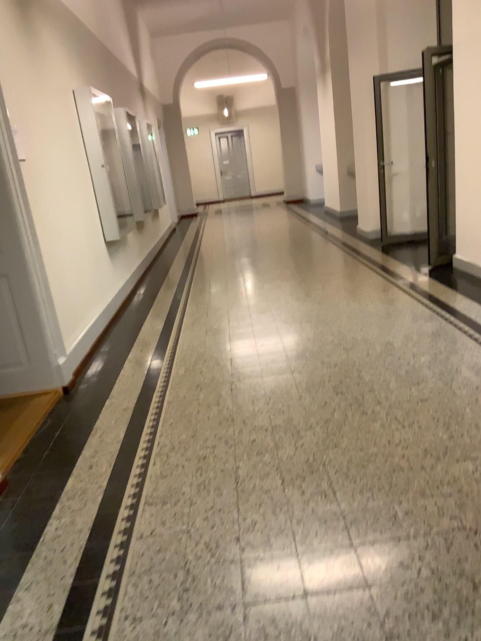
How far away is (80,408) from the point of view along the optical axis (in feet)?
10.9

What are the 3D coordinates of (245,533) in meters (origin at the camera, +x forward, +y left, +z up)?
(2.02, -0.02, -0.81)

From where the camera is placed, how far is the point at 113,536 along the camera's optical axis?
6.93 feet

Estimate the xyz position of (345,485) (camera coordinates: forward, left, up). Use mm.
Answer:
(2230, -435, -697)

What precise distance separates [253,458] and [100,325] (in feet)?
8.26

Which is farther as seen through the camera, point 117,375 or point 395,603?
point 117,375

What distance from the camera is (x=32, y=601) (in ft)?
6.04

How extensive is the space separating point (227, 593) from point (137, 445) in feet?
3.86

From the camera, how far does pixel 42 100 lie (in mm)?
4191

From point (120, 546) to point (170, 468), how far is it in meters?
0.53

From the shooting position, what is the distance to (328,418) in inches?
111

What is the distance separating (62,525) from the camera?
2.21 metres

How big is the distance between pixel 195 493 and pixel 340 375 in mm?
1350

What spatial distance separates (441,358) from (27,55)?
12.0 ft

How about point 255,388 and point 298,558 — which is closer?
point 298,558

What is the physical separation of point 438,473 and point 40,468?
6.18 ft

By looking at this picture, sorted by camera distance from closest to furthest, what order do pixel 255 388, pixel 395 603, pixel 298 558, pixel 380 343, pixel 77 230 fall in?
pixel 395 603
pixel 298 558
pixel 255 388
pixel 380 343
pixel 77 230

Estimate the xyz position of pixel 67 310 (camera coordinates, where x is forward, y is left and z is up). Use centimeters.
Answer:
(418, 136, 6)

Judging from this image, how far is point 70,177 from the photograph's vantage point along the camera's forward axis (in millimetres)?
4668

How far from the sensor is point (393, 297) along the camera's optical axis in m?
4.70

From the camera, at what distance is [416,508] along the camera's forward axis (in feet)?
6.70

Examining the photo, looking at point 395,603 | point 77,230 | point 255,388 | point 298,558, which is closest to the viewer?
point 395,603
